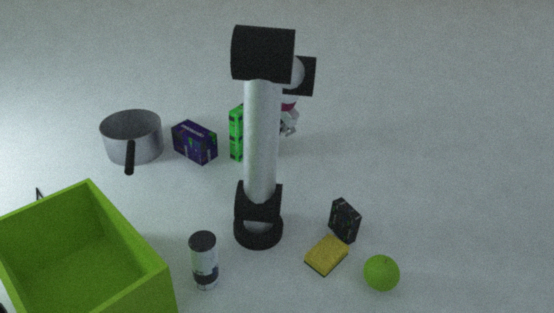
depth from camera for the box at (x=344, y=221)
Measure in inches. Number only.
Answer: 33.1
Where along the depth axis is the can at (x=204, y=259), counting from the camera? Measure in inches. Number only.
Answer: 27.1
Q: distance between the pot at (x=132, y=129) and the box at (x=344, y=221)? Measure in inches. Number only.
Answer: 29.0
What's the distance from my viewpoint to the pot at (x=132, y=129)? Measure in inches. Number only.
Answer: 45.7
